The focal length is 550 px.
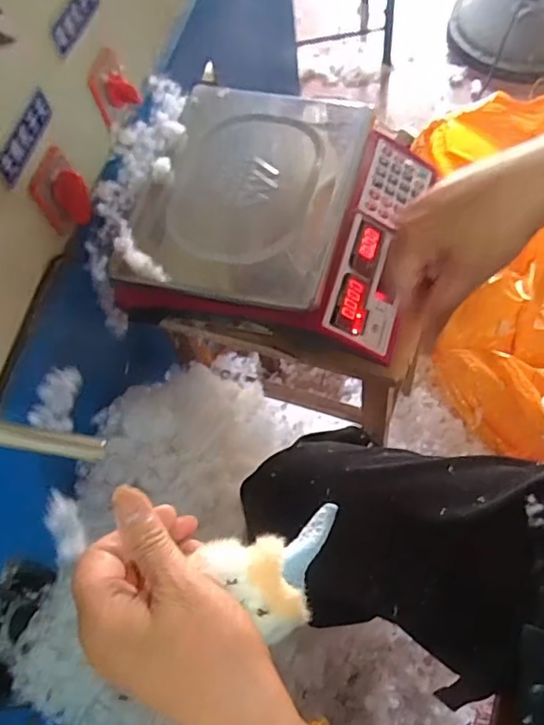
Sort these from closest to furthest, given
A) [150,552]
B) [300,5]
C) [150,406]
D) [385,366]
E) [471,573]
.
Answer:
[150,552]
[471,573]
[385,366]
[150,406]
[300,5]

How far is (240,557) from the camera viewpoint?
27.0 centimetres

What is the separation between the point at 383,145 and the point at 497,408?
504mm

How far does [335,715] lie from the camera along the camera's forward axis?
787 mm

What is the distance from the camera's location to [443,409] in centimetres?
102.1

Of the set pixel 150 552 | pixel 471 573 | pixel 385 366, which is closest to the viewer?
pixel 150 552

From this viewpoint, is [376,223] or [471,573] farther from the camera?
[376,223]

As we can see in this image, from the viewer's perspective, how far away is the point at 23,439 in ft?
0.957

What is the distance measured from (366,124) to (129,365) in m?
0.417

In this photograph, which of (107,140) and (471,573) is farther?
(107,140)

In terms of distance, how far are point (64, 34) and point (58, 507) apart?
19.60 inches

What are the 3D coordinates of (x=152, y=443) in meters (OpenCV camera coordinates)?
(-0.139, 0.105, 0.671)

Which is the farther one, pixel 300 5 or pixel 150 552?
pixel 300 5

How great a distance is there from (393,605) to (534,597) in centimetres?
11.4

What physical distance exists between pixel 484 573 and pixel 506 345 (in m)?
0.712

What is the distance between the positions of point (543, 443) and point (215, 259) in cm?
66.2

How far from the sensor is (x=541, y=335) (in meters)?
1.045

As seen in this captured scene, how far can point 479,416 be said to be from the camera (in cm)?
98.5

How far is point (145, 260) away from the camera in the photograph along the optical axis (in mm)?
610

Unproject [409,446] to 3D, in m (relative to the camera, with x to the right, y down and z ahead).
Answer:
(0.254, 0.162, 0.972)

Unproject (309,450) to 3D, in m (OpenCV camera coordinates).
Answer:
(0.034, 0.081, 0.470)

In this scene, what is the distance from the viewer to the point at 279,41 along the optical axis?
146.1cm

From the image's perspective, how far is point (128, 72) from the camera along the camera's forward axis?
2.404ft
